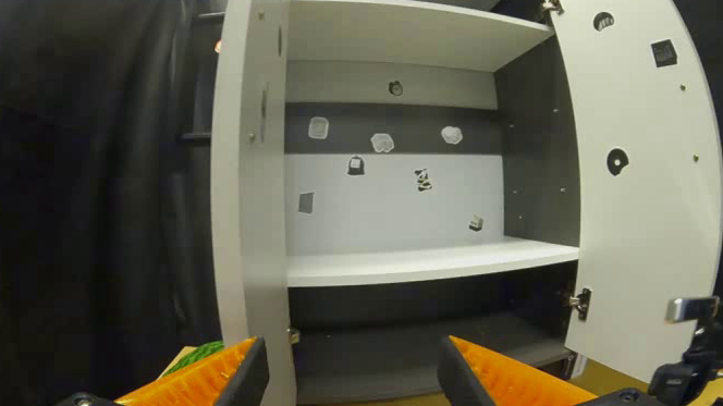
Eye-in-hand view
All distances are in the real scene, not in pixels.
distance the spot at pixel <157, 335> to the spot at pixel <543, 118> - 114.9 cm
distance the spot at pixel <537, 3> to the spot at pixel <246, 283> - 75.9 cm
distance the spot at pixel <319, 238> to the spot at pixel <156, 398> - 67.4 cm
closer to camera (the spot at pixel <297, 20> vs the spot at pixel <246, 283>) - the spot at pixel <246, 283>
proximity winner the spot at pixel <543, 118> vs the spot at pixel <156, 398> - the spot at pixel <156, 398>
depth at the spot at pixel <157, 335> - 80.7 cm
